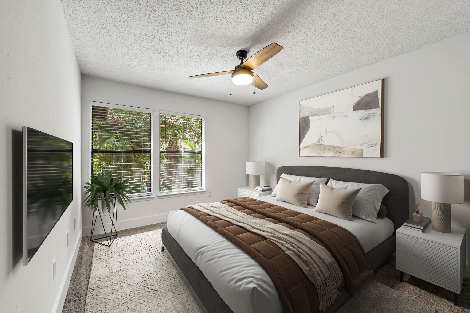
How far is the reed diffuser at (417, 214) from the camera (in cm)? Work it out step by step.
Edges: (419, 200), (417, 222)
Physical size ≈ 24.3 cm
Size in the image = √((419 - 417)² + (222 - 200)²) = 22 px
Focal length ≈ 210 px
Distance from the camera = focal length · physical size / size in the image = 210 · 24.3 / 22 = 232.0 cm
